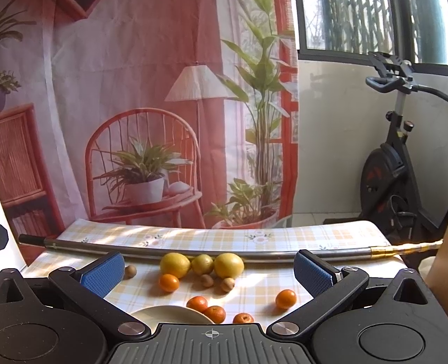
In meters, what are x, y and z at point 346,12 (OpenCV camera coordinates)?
(0.809, -1.100, 1.289)

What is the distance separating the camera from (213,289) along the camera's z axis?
490 mm

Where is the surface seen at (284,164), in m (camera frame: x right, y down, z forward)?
(0.274, -0.077, 1.163)

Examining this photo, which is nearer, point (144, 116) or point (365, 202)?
point (144, 116)

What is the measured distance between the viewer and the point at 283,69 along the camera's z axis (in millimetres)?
1013

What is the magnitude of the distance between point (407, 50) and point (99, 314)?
6.446ft

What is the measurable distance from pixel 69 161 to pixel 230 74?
642mm

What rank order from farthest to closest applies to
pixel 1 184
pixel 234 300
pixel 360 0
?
pixel 360 0, pixel 1 184, pixel 234 300

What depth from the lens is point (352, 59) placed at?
134.8 centimetres

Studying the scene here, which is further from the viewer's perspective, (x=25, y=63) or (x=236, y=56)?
(x=236, y=56)

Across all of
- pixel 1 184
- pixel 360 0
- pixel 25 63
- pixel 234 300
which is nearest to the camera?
pixel 234 300

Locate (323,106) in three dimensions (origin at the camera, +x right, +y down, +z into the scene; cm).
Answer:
(59.3, -45.2, 142.6)

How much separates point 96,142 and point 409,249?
941 mm

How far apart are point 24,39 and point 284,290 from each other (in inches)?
37.42

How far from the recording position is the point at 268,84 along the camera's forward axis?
1002mm

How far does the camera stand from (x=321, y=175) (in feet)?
5.11

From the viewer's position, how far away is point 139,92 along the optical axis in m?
0.77

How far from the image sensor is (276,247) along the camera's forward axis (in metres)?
0.61

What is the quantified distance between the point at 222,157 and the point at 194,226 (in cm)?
29.9

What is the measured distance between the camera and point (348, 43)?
137.6 cm

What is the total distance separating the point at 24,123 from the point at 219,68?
68.6 centimetres

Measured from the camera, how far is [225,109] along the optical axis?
94.7 centimetres

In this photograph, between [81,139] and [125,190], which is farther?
[125,190]
